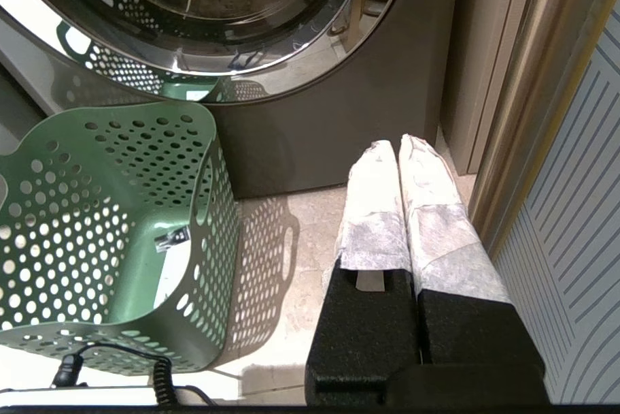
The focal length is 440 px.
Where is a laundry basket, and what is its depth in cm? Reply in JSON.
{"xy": [112, 173], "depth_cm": 80.2}
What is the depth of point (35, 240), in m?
0.660
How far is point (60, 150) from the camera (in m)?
0.712
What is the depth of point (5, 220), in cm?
61.9
